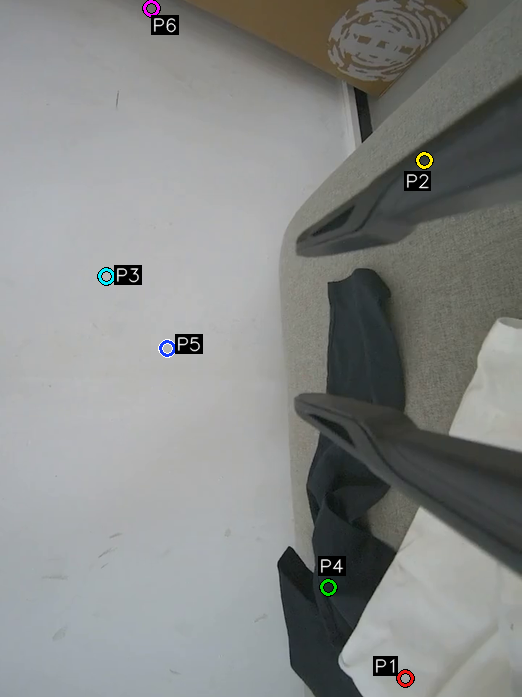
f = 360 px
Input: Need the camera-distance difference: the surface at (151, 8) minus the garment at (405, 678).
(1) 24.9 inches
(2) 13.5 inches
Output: 2
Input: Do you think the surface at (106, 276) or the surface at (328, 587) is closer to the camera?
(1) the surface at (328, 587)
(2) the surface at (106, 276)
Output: 1
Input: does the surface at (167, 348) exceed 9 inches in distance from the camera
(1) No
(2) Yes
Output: 2
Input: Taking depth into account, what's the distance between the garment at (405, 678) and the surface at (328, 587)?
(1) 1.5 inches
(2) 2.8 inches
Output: 2
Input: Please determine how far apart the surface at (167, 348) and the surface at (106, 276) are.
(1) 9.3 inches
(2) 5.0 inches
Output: 2
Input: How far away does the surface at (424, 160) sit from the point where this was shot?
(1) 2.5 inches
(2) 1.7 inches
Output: 1
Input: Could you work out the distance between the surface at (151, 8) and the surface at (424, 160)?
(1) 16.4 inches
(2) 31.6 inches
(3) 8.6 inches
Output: 2
